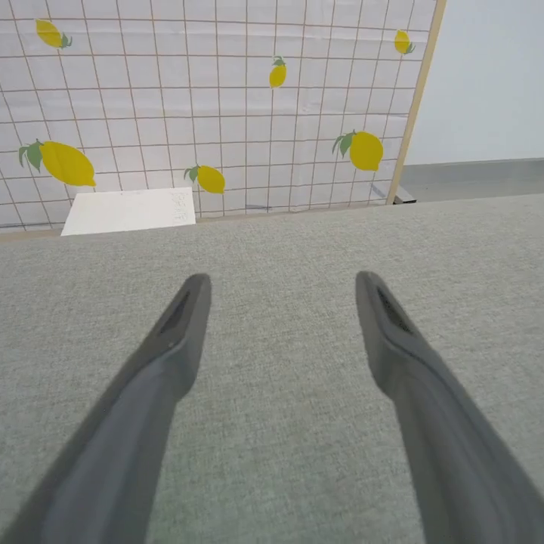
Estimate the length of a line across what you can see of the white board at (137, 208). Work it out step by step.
Physical size ≈ 20.9 cm
Edge pixels: (68, 214), (194, 204)
Apparent size = √((194 - 68)² + (214 - 204)²) = 126 px
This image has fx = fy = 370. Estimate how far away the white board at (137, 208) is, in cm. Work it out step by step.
Distance = focal length × physical size / apparent size = 370 × 20.9 / 126 = 61.4 cm
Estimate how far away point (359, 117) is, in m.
0.70
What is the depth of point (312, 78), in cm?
64.0
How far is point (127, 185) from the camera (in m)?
0.68
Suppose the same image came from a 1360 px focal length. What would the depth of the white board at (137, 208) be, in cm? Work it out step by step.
Distance = focal length × physical size / apparent size = 1360 × 20.9 / 126 = 225.6 cm
